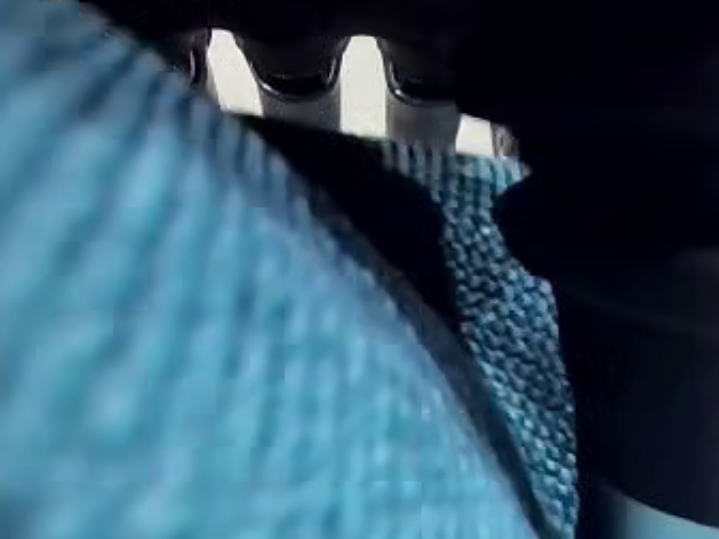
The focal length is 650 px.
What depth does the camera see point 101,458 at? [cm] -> about 5.7 cm
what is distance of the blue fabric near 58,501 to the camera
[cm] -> about 5.5 cm
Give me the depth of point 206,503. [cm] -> about 6.1 cm
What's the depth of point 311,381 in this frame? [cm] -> about 6.6 cm
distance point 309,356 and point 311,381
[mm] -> about 3 mm
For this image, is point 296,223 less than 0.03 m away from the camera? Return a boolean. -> false
